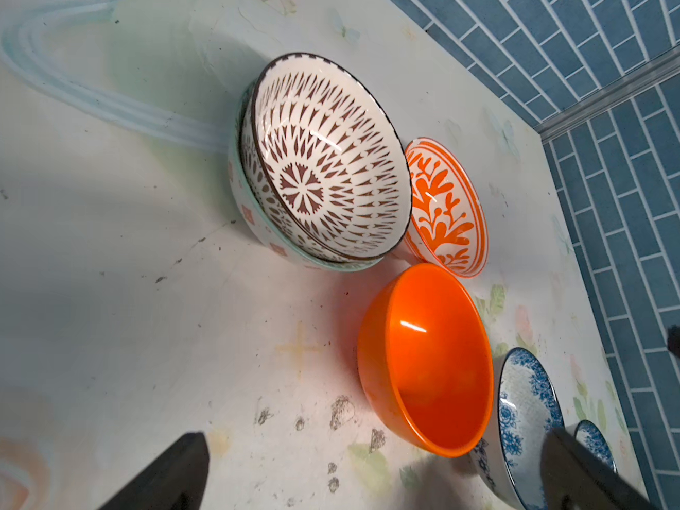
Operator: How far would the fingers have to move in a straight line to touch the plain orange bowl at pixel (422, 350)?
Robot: The gap is 17.9 cm.
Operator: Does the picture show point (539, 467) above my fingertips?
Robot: No.
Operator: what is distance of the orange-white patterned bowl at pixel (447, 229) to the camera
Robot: Approximately 30.8 cm.
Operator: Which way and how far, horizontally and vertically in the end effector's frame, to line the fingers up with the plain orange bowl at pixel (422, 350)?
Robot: The in-plane displacement from the gripper axis to the plain orange bowl at pixel (422, 350) amounts to 3.9 cm right and 10.4 cm down.
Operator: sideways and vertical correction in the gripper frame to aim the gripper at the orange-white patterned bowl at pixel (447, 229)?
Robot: Move the gripper 6.6 cm right and 4.4 cm down.
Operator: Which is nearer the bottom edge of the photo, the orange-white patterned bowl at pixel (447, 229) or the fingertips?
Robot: The fingertips are closer to the bottom edge than the orange-white patterned bowl at pixel (447, 229).
